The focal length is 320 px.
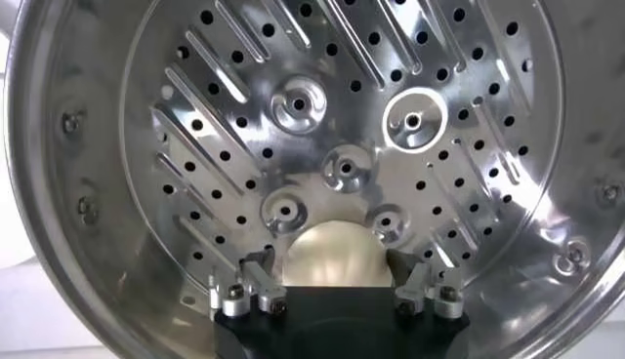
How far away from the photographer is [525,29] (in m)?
0.182

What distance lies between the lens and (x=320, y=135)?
20.4cm

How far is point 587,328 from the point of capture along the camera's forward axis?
17.5 cm

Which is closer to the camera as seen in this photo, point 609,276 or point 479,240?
point 609,276

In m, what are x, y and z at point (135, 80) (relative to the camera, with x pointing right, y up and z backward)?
(-0.102, 0.057, -0.179)

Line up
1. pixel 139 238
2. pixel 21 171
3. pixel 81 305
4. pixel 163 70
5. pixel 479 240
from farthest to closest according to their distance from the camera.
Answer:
pixel 479 240, pixel 139 238, pixel 163 70, pixel 81 305, pixel 21 171

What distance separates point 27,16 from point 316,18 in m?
0.125

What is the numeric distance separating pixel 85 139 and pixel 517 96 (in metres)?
0.248

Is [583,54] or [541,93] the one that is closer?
[583,54]

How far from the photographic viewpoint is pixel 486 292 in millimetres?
233

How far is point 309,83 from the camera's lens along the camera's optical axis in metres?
0.192

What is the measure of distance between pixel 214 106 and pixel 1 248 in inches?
14.73

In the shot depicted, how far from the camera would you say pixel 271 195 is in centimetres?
21.8

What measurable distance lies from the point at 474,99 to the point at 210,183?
178mm

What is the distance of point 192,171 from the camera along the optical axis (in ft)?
0.686

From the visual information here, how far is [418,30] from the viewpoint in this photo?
0.597ft

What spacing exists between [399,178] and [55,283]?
0.197 meters

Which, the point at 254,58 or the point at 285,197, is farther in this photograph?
the point at 285,197

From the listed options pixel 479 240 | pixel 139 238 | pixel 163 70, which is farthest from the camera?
pixel 479 240

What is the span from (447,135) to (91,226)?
0.216m

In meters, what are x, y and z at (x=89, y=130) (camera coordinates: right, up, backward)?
(-0.116, 0.026, -0.162)

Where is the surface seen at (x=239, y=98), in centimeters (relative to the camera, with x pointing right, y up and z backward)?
(-4.6, 5.0, -19.3)

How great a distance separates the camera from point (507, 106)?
0.201m
